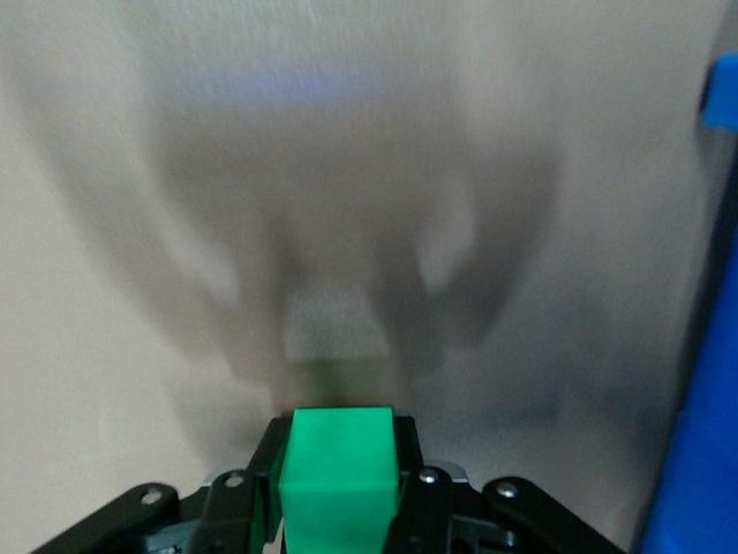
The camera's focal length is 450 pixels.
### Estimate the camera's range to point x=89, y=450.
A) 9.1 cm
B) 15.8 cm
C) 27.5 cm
B) 15.8 cm

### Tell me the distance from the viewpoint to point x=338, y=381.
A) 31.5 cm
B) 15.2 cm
B) 15.2 cm

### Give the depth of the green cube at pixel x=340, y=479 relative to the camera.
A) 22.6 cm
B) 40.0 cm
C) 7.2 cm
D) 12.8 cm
D) 12.8 cm

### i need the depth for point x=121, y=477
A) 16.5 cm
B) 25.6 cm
A) 16.5 cm

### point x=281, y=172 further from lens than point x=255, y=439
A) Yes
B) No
B) No

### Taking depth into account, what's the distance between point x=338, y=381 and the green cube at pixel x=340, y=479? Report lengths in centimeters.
3.4 cm

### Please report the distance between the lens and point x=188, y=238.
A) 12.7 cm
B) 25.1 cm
A) 12.7 cm

